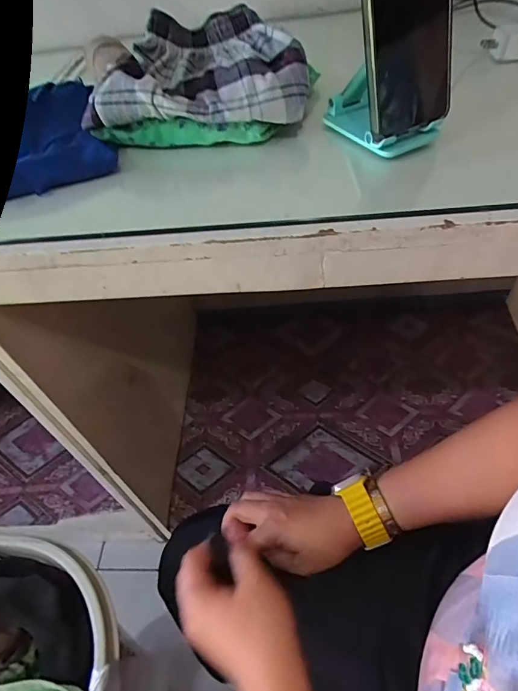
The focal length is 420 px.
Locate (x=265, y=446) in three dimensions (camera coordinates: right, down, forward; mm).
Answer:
(16, 248, 1022)

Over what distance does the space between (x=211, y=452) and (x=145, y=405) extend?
0.805 feet

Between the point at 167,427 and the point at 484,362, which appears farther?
the point at 484,362

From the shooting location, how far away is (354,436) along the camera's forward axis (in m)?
1.017

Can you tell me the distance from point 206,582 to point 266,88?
436 mm

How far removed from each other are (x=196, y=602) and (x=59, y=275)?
0.288m

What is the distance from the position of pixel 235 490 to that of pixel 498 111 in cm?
84.4

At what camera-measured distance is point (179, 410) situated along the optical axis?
107.9 centimetres

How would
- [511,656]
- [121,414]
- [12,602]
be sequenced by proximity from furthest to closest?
[121,414] > [12,602] > [511,656]

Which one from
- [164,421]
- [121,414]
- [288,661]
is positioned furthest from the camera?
[164,421]

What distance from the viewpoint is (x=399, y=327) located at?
1.168 meters

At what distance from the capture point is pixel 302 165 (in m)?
0.450

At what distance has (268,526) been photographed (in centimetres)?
40.4

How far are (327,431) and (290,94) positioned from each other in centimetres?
79.4

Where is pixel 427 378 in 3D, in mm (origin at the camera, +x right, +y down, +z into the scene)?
(444, 88, 1099)

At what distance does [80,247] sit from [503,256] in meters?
0.345

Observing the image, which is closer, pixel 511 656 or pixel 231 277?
pixel 511 656

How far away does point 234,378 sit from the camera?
3.813ft

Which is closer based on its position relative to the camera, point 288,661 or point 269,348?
point 288,661

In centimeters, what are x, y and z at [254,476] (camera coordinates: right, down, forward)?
(-1.1, 30.5, 97.1)

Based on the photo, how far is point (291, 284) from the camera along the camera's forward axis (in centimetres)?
36.4

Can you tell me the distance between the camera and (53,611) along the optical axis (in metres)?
0.385

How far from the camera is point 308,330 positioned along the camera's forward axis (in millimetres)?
1233
